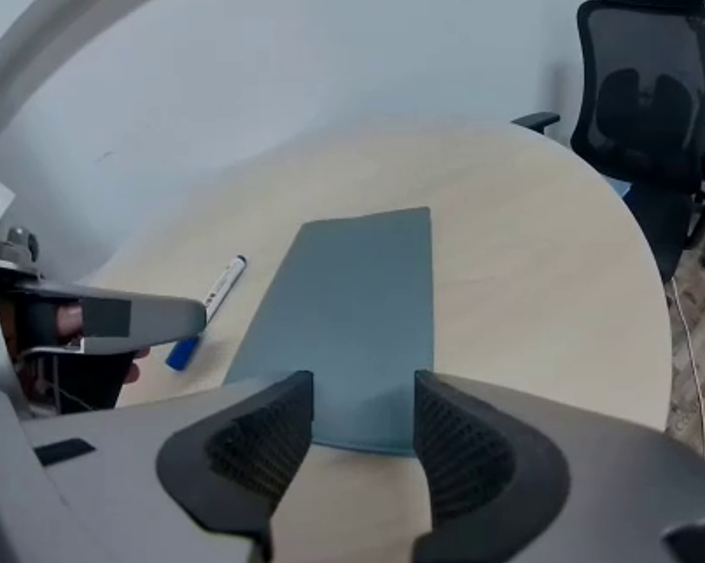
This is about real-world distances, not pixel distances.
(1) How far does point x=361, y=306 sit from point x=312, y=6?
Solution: It's about 99.7 cm.
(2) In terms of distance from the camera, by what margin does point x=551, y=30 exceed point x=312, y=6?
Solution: Something like 12.0 cm.
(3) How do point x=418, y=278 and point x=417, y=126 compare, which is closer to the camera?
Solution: Point x=418, y=278 sits closer.
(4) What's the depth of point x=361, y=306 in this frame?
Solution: The camera is 21.5 cm from point x=361, y=306.
